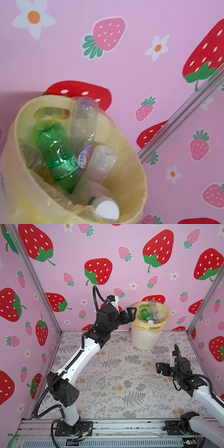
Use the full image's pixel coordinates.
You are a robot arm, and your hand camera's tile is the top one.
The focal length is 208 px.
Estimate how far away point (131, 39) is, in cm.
43.2
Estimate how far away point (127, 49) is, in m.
0.445
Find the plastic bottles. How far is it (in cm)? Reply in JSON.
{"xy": [93, 167], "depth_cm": 44.6}
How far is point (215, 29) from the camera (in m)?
0.520
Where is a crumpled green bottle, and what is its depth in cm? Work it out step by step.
Location: (58, 154)
Edges: (45, 125), (73, 188)
Apparent size = √((73 - 45)² + (188 - 125)²) = 69 px
Real size ≈ 13.7 cm
Depth = focal length · real size / apparent size = 208 · 13.7 / 69 = 41.3 cm
